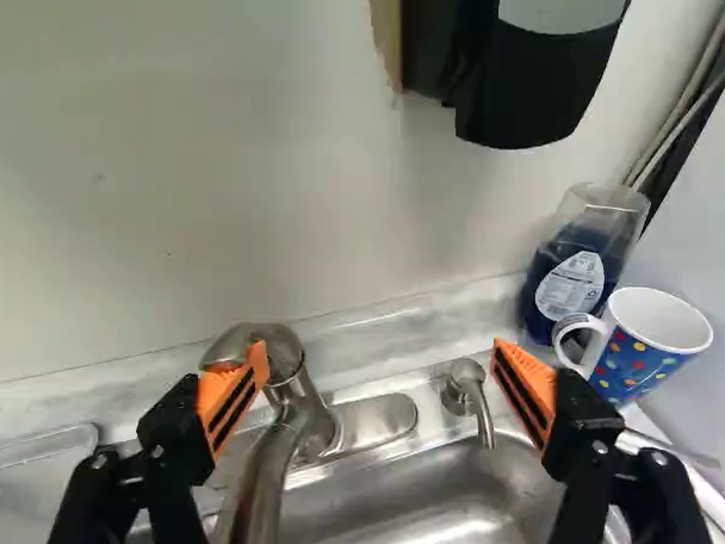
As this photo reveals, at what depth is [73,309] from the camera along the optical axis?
0.952ft

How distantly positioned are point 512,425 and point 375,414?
17.1 centimetres

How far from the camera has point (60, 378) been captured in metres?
0.335

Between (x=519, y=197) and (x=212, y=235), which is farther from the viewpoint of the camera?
(x=519, y=197)

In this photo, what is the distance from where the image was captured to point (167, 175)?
0.237m

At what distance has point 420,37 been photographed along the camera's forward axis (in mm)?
191

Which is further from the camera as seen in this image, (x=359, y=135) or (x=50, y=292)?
(x=50, y=292)

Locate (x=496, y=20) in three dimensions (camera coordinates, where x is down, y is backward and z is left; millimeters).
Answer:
(-128, -142, -68)

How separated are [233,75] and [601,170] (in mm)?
392

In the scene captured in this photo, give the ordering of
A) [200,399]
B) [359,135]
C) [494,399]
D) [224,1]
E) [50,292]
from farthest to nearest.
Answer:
[494,399] > [50,292] > [359,135] > [224,1] > [200,399]

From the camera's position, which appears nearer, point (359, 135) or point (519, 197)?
point (359, 135)

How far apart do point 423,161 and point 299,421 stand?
258 millimetres

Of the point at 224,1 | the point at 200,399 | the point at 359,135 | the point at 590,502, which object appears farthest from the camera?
the point at 359,135

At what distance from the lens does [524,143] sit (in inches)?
7.10

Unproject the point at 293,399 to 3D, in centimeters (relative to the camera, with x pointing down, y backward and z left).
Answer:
(11.3, -25.1, 6.0)

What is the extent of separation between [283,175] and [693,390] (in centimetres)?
48.0

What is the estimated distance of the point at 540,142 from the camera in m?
0.182

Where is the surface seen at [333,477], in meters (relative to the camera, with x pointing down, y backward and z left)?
(0.237, -0.319, 0.033)

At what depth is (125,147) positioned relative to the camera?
0.714 feet

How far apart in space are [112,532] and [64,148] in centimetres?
24.6

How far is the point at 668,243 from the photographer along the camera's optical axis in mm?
285

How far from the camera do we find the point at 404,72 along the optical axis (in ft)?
0.737

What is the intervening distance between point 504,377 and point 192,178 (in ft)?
0.899
